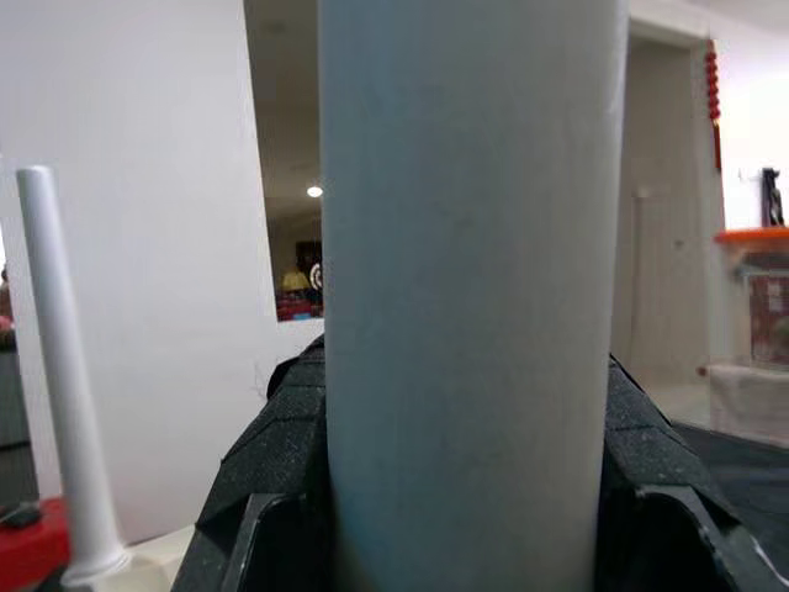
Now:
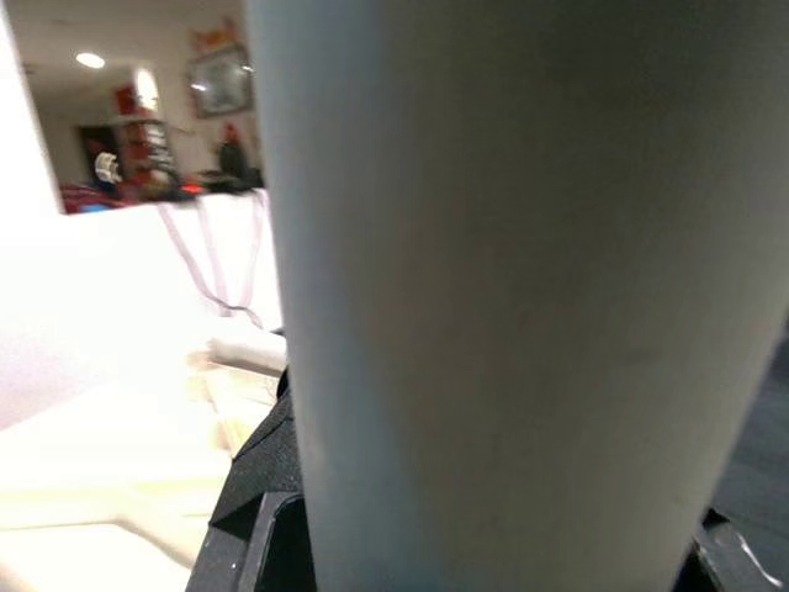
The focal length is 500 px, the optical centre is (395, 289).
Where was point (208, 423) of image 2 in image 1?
hidden
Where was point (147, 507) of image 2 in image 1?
out of view
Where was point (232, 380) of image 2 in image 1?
hidden
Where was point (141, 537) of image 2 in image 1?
out of view
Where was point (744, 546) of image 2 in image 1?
on the gripper
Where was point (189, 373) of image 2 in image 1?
hidden
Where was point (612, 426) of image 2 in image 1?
out of view
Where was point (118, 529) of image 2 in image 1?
out of view
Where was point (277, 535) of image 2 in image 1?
on the gripper
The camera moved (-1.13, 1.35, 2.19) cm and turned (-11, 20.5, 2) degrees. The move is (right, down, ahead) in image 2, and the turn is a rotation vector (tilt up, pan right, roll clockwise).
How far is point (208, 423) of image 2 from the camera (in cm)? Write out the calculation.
Same point in image 1: hidden, so can't triangulate
Depth: about 44.4 cm
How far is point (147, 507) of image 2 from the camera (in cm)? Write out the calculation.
Same point in image 1: out of view, so can't triangulate
Depth: about 34.3 cm
